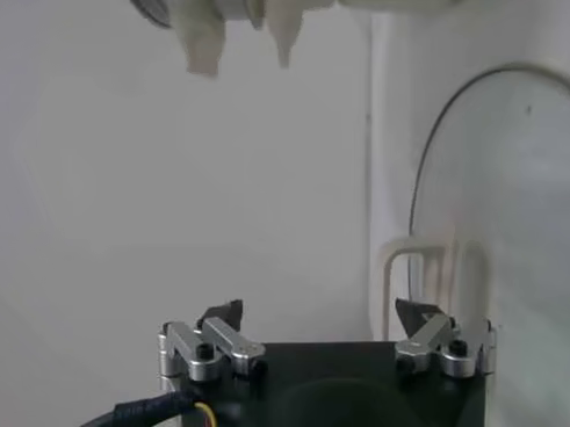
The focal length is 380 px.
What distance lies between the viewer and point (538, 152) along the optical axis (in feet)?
0.616

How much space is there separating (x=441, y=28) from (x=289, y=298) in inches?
18.97

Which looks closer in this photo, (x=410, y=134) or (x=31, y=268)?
(x=410, y=134)

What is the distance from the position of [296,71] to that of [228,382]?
521mm

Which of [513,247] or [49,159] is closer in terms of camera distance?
[513,247]

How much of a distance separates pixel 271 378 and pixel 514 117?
0.188m

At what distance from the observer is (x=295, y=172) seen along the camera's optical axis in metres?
0.618

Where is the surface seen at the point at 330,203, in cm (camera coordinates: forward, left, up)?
(62.6, -7.5, 1.6)

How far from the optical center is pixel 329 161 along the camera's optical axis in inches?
24.10

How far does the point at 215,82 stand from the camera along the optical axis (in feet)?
1.946

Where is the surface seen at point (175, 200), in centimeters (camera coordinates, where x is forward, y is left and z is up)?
(63.5, 17.9, 2.2)

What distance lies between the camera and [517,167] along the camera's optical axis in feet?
0.677

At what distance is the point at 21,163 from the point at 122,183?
16.4 centimetres

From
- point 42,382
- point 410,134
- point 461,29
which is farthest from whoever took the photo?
point 42,382

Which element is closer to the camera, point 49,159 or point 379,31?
point 379,31

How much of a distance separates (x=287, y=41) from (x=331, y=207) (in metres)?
0.402

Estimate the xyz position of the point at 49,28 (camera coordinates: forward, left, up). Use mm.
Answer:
(583, 353, 277)

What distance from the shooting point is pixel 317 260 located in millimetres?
646

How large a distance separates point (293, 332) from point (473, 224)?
0.477m

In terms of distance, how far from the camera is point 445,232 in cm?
30.6

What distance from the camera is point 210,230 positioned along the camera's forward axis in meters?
0.643

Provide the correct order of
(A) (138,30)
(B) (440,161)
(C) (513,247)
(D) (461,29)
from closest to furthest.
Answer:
(C) (513,247), (D) (461,29), (B) (440,161), (A) (138,30)

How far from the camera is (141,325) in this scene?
2.248ft
